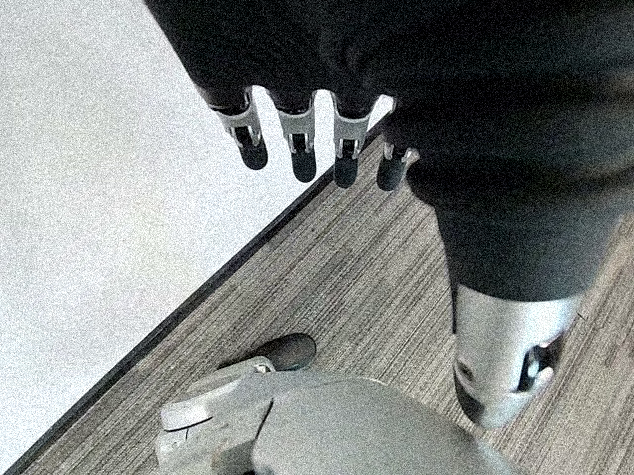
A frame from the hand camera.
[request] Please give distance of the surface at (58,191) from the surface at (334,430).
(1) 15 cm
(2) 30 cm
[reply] 2
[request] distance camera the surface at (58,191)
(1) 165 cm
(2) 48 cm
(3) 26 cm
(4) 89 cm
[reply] 3
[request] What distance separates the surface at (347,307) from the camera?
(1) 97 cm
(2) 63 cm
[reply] 2
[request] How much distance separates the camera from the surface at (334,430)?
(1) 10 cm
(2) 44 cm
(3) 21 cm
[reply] 1
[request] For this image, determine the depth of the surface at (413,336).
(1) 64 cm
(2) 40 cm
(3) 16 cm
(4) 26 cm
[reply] 1
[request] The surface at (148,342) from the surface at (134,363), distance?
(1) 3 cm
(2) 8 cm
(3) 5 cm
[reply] 3
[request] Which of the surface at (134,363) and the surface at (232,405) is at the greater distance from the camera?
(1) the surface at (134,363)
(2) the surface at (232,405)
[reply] 1
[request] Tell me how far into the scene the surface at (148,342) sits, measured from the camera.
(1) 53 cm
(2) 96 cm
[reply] 1
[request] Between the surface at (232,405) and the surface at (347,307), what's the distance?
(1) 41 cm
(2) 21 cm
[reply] 1
